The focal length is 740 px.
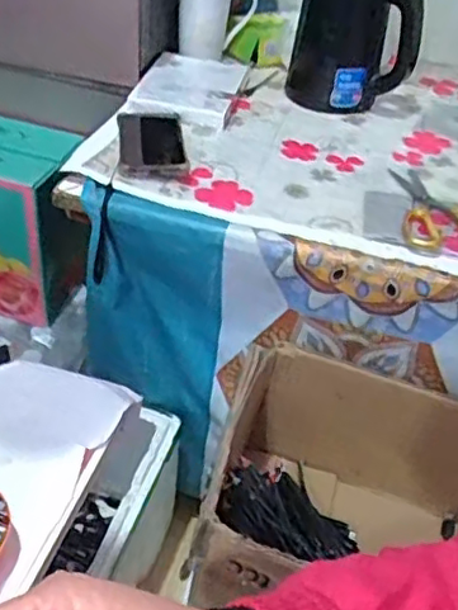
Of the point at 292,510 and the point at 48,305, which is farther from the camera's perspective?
the point at 48,305

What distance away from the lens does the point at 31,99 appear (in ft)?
3.557

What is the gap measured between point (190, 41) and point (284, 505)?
73.9 centimetres

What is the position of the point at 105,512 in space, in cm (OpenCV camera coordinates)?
(-18.5, 31.2, 108.7)

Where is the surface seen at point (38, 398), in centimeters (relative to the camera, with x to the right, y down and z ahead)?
(-15.8, 7.8, 60.9)

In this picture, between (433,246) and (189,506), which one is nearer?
(433,246)

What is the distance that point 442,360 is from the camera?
825 millimetres

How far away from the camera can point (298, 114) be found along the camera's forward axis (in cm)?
105.1

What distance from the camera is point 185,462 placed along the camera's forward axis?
1.069 meters

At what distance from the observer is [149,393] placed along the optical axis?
0.991 metres

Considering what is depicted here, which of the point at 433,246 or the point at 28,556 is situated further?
the point at 433,246

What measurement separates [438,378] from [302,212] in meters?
0.241

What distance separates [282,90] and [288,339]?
415 mm

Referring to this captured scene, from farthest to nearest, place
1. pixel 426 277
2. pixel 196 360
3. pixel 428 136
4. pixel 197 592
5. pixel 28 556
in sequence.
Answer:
pixel 428 136 → pixel 196 360 → pixel 426 277 → pixel 197 592 → pixel 28 556

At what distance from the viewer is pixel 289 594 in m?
0.331

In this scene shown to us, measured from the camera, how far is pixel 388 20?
1.033 metres

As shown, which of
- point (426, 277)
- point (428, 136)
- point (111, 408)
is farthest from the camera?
point (428, 136)

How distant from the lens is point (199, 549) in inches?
26.58

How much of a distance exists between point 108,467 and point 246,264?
0.433 m

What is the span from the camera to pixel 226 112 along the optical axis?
3.294ft

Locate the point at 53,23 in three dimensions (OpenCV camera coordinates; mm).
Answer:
(-235, -373, 1037)

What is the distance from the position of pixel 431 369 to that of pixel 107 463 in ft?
1.656

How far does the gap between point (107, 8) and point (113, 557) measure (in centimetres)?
69.7
